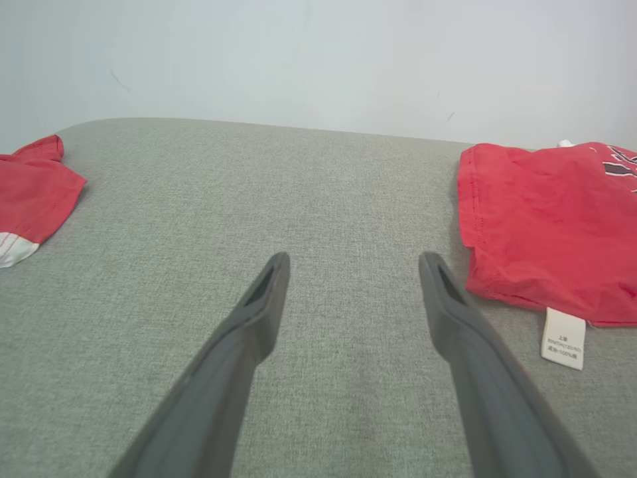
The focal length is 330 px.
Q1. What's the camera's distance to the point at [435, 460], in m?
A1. 0.146 metres

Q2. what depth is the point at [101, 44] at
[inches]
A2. 22.0 inches

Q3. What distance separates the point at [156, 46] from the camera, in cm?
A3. 55.8 centimetres

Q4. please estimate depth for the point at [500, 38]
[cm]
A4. 53.0 centimetres

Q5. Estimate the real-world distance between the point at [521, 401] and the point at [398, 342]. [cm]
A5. 13.5 centimetres

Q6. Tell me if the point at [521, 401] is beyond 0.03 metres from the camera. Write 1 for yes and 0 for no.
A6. 1

